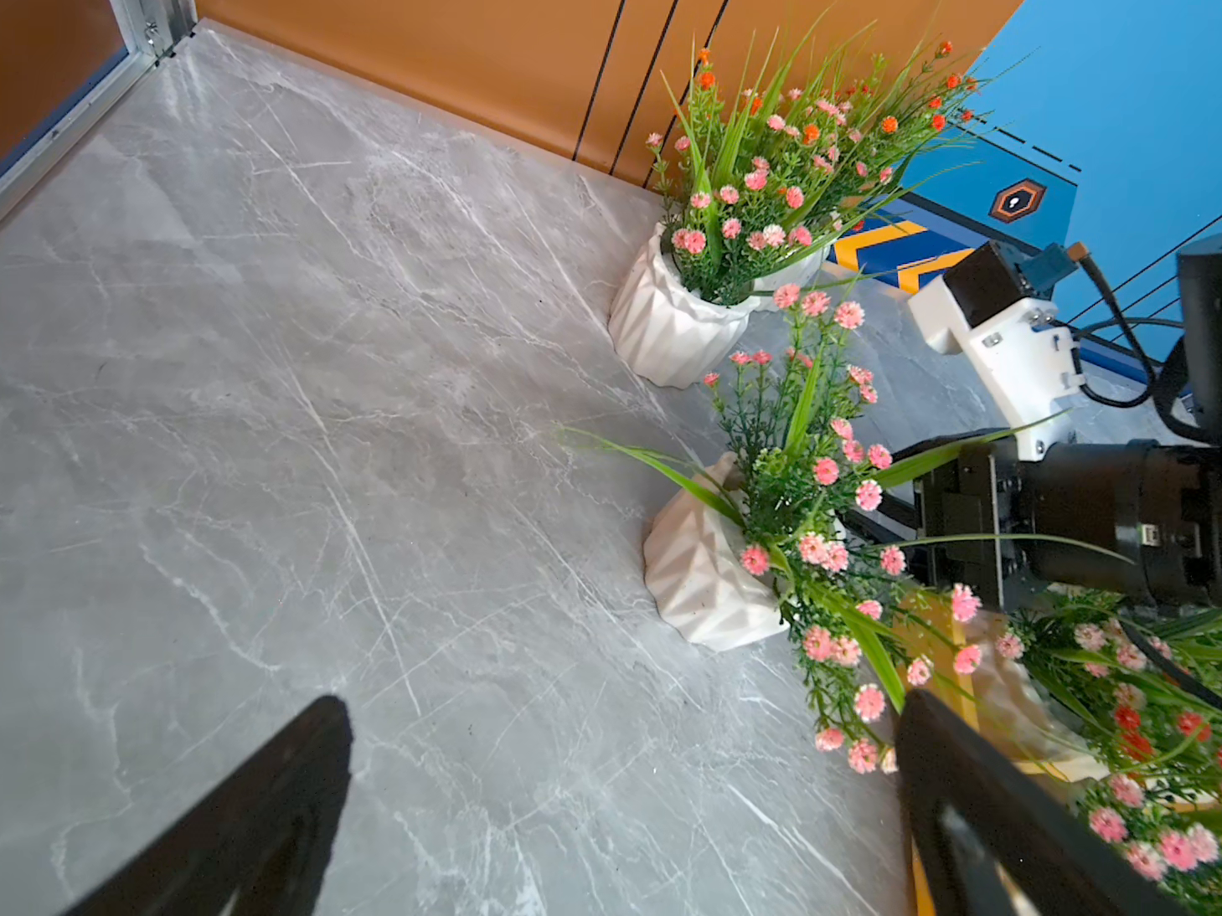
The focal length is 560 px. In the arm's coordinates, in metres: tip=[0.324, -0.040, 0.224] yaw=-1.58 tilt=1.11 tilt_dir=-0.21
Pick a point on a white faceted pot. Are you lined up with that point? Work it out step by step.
White faceted pot: at (675, 335)
Going straight down, the gripper lands at: (459, 781)
Error right in the picture: about 0.094 m
Error up in the picture: about 0.234 m
Picture right, in the arm's axes = (cos(yaw), sin(yaw)) = (cos(-1.58), sin(-1.58)) = (-0.009, -1.000)
Picture up, in the arm's axes = (-sin(yaw), cos(yaw)) = (1.000, -0.009)
Move = error right * picture right + error up * picture up = 0.094 * (-0.009, -1.000) + 0.234 * (1.000, -0.009) = (0.233, -0.096) m
New position = tip + move = (0.324, -0.040) + (0.233, -0.096) = (0.557, -0.136) m
Distance to move = sqrt(0.233^2 + (-0.096)^2) = 0.252 m
Lined up (within 0.02 m)? 0.252 >= 0.02, so no
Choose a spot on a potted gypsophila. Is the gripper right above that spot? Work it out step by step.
Potted gypsophila: at (798, 153)
Going straight down, the gripper lands at: (459, 781)
Error right in the picture: about 0.123 m
Error up in the picture: about 0.284 m
Picture right, in the arm's axes = (cos(yaw), sin(yaw)) = (cos(-1.58), sin(-1.58)) = (-0.009, -1.000)
Picture up, in the arm's axes = (-sin(yaw), cos(yaw)) = (1.000, -0.009)
Move = error right * picture right + error up * picture up = 0.123 * (-0.009, -1.000) + 0.284 * (1.000, -0.009) = (0.283, -0.126) m
New position = tip + move = (0.324, -0.040) + (0.283, -0.126) = (0.607, -0.166) m
Distance to move = sqrt(0.283^2 + (-0.126)^2) = 0.310 m
Lined up (within 0.02 m)? 0.310 >= 0.02, so no
